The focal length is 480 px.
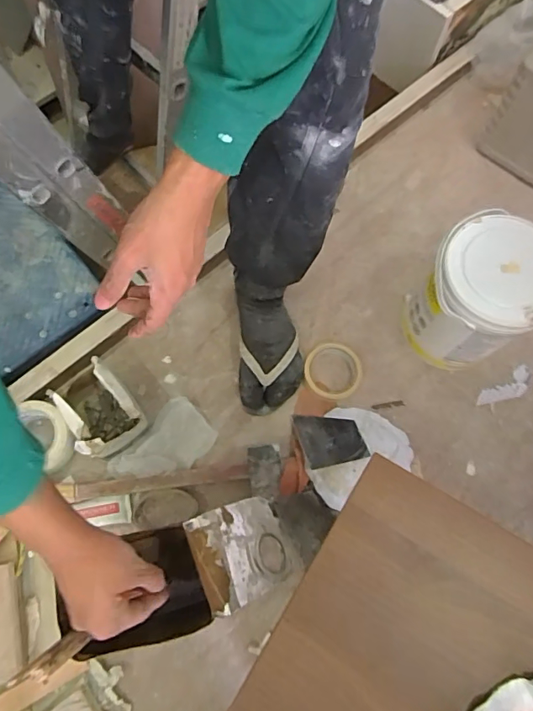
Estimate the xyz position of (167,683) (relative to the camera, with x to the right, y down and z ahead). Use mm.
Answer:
(-135, 447, 644)

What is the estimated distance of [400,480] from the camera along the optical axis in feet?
1.29

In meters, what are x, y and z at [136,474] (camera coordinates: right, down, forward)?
(-0.193, 0.176, 0.708)

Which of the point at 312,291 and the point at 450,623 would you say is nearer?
the point at 450,623

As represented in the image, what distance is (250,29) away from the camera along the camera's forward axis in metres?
0.34

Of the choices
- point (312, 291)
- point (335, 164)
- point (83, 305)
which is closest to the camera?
point (335, 164)

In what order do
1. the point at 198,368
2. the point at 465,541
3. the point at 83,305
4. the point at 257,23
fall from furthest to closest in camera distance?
the point at 83,305 > the point at 198,368 > the point at 465,541 > the point at 257,23

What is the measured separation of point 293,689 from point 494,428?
0.59m

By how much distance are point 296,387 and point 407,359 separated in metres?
0.20

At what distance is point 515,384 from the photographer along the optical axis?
822 mm

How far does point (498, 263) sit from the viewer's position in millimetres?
674

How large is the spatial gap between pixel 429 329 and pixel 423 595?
48.2cm

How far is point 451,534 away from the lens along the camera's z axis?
0.38 m

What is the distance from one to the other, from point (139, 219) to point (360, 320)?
22.04 inches

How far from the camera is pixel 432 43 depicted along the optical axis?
3.111 ft

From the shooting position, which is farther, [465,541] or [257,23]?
[465,541]

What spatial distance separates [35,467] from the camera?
0.35m

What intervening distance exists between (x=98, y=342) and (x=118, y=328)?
0.131 ft

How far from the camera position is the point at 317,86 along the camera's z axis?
0.42m

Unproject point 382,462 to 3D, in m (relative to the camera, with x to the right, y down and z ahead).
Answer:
(0.095, 0.088, 0.400)

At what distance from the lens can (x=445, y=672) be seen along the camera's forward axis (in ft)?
1.13

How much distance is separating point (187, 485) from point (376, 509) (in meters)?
0.41

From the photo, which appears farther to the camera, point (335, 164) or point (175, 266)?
point (335, 164)
